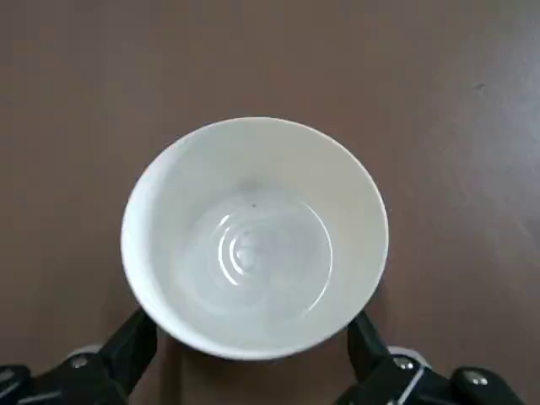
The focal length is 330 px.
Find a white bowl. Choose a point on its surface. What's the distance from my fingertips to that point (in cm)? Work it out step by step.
Where the fingertips would meet: pixel (254, 313), depth ≈ 15.6 cm
White bowl: pixel (256, 225), depth ≈ 19.0 cm
Forward = object depth - fingertip depth = 19.0 - 15.6 = 3.4 cm
Right of the fingertips ≈ -0.1 cm
Down from the fingertips ≈ -4.0 cm
Distance = sqrt(forward^2 + right^2 + down^2) = sqrt(3.4^2 + (-0.1)^2 + (-4.0)^2) = 5.3 cm
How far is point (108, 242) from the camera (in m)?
0.191
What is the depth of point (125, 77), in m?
0.253
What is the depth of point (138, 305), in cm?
17.6
